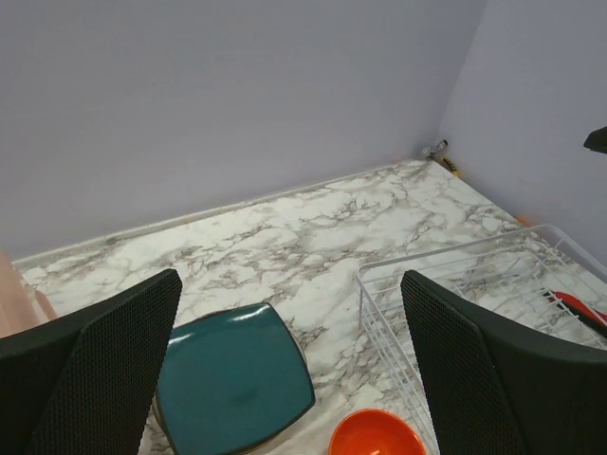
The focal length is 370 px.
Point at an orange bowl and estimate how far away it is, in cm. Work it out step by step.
Location: (370, 431)
Edges: (334, 431), (413, 431)
Size in pixels = 413 - 334 = 79 px
Actual size ~ 9.3 cm
Depth = focal length * actual size / size in pixels = 370 * 9.3 / 79 = 43.6 cm
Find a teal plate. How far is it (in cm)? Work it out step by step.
Location: (234, 384)
Edges: (158, 406), (302, 357)
Size in pixels = sqrt((302 - 158)**2 + (406 - 357)**2) = 152 px
Actual size ~ 18.7 cm
Depth = focal length * actual size / size in pixels = 370 * 18.7 / 152 = 45.5 cm
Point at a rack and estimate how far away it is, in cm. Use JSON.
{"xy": [510, 272], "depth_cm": 72.3}
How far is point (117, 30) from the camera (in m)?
0.50
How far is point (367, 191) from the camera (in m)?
0.88
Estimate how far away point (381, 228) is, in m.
0.78
